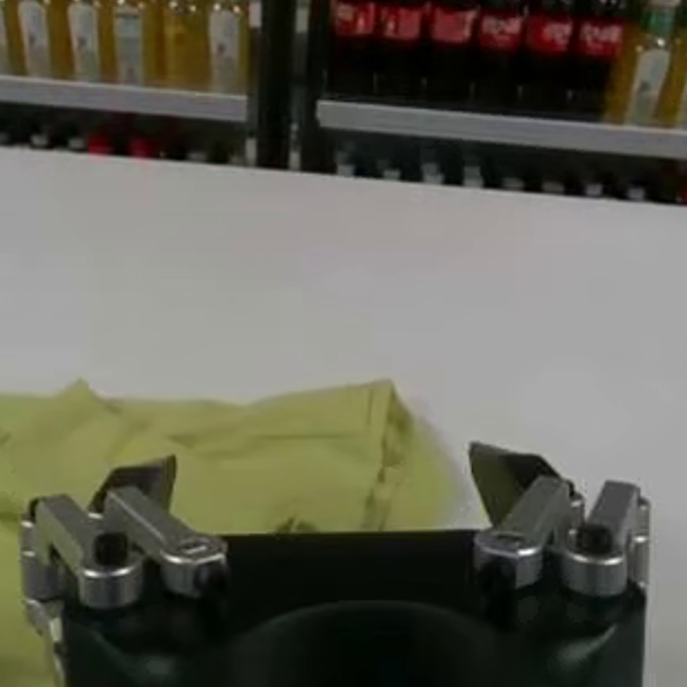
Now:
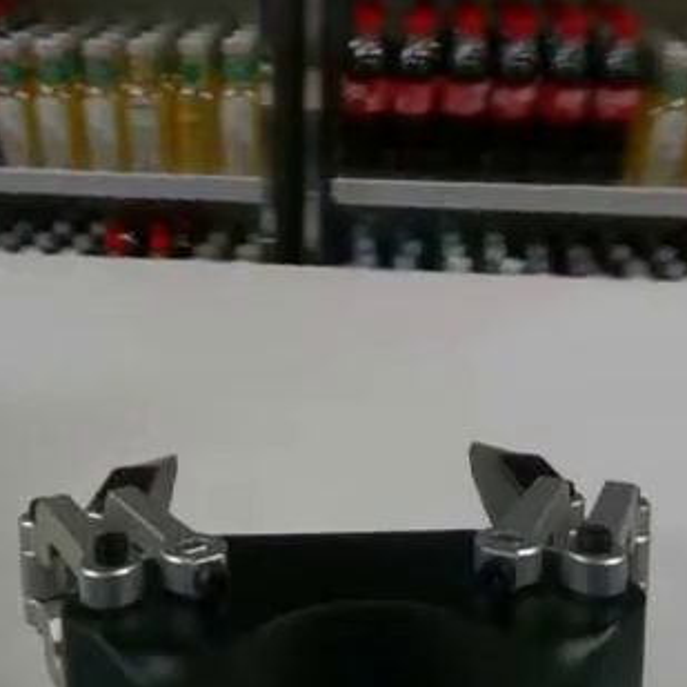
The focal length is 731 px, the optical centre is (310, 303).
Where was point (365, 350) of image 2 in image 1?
[356, 250]
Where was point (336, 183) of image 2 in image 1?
[322, 105]
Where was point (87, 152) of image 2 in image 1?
[69, 61]
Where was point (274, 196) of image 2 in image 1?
[258, 118]
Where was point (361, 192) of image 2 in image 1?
[346, 116]
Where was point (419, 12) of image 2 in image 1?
out of view
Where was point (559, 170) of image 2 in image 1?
[540, 104]
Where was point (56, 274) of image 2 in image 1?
[49, 169]
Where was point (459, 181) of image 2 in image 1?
[442, 110]
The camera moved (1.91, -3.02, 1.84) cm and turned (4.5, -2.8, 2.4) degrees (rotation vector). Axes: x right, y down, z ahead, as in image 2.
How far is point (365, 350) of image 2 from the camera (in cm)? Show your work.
In image 1: (356, 250)
Lens distortion: small
With the camera's turn undone = (356, 250) rotated by (-4.5, 2.8, -2.4) degrees = (391, 305)
Shift in y = 305 - 350 = -45 px
Pixels from centre = 305 - 303 = 2 px
Depth = (focal length * move down - pixels from centre * move ahead) / shift = (731 * (-3.02) - 2 * 1.84) / (-45) = (-2207.62 - 3.68) / (-45) = -2211.3 / (-45) = 49.1 cm
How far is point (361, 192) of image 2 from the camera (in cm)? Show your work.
In image 1: (346, 116)
Lens distortion: small
With the camera's turn undone = (346, 116) rotated by (-4.5, 2.8, -2.4) degrees = (374, 174)
Shift in y = 174 - 192 = -18 px
Pixels from centre = 174 - 303 = -129 px
Depth = (focal length * move down - pixels from centre * move ahead) / shift = (731 * (-3.02) - (-129) * 1.84) / (-18) = (-2207.62 - (-237.36)) / (-18) = -1970.26 / (-18) = 109.5 cm
